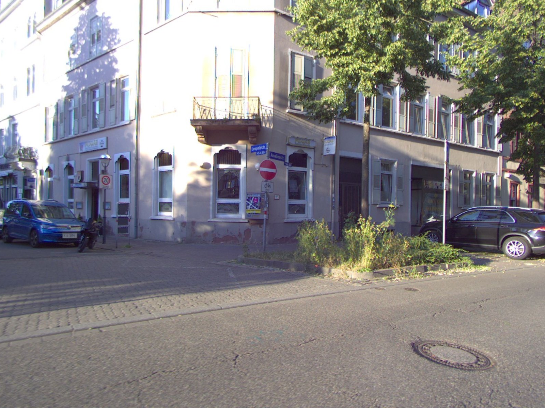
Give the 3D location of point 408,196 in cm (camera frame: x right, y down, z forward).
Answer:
(812, -41, 2060)

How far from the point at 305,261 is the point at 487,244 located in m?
8.32

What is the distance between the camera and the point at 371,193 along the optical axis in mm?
17500

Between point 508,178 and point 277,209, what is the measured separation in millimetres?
20066

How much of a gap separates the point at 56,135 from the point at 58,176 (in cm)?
249

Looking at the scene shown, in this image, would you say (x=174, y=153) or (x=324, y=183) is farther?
(x=324, y=183)

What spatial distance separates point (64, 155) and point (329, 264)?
18.8 metres

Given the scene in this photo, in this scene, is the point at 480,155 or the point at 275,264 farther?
the point at 480,155

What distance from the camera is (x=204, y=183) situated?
46.1ft

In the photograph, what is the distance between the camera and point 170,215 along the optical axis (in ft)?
47.4

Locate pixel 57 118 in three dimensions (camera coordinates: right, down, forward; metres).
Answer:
(-13.59, -5.22, 20.51)

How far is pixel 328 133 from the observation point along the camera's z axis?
1590cm

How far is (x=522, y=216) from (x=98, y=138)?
19232mm

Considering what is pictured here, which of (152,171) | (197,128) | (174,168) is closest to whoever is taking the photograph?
(197,128)

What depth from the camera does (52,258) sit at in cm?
895

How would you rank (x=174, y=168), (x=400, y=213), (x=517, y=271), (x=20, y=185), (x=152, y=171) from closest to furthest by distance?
(x=517, y=271), (x=174, y=168), (x=152, y=171), (x=400, y=213), (x=20, y=185)

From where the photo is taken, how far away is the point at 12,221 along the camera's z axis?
12.7 m

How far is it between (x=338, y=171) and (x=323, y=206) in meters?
1.99

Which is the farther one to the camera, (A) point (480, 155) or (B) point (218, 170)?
(A) point (480, 155)

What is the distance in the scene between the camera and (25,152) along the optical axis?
23780 mm

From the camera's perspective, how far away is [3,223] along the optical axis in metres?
13.6

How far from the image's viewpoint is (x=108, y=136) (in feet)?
56.8

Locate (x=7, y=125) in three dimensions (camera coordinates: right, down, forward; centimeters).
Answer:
(-2105, -602, 2556)
